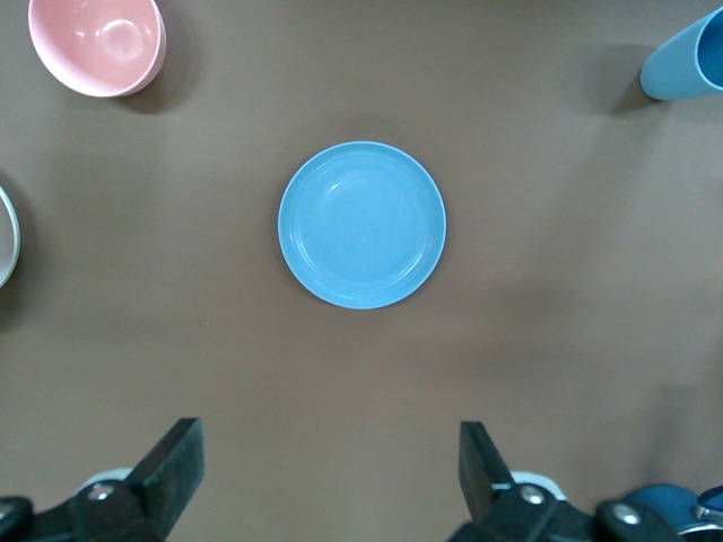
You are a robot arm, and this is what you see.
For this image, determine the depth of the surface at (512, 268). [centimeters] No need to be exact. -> 55
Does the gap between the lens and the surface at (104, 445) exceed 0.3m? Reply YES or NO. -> YES
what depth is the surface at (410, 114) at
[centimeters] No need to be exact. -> 52
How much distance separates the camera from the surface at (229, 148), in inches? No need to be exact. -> 21
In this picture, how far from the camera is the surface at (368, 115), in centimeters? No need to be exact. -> 52
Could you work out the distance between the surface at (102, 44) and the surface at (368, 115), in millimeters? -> 317
